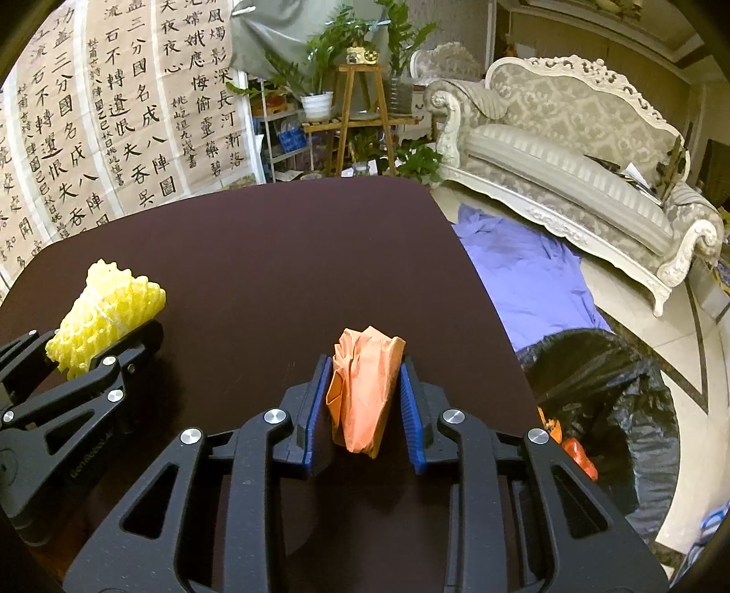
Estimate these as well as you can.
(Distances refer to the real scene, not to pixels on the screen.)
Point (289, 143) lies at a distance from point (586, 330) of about 155 centimetres.
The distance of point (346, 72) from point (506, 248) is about 111 centimetres.
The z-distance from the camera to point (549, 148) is 106 centimetres.
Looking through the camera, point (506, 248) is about 122 centimetres away.
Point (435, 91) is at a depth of 126 centimetres.
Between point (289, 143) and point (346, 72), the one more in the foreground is point (346, 72).
